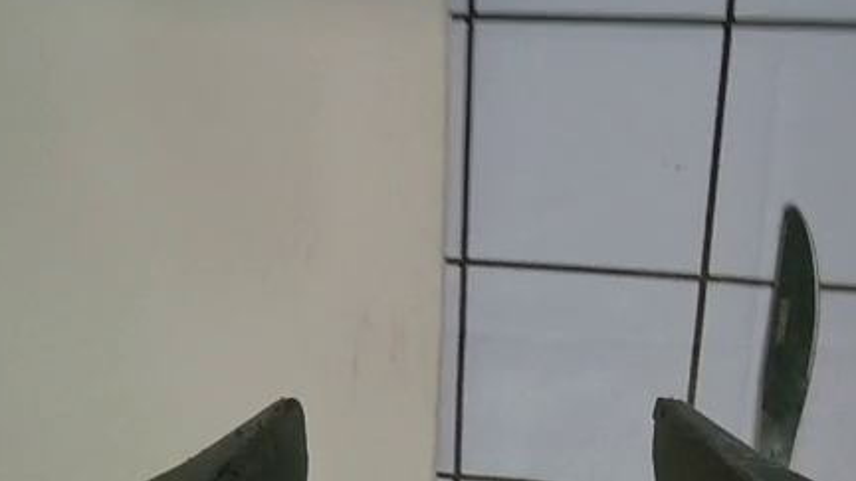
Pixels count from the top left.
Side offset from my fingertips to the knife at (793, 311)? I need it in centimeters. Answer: Close to 10.5 cm right.
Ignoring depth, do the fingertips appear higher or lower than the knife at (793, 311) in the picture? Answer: In the picture, the fingertips appear lower than the knife at (793, 311).
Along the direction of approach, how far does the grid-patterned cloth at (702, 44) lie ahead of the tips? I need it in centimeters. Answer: 14.5 cm.
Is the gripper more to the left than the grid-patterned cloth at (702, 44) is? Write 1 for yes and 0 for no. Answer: 1
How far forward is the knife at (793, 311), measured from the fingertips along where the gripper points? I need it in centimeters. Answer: 8.7 cm forward.
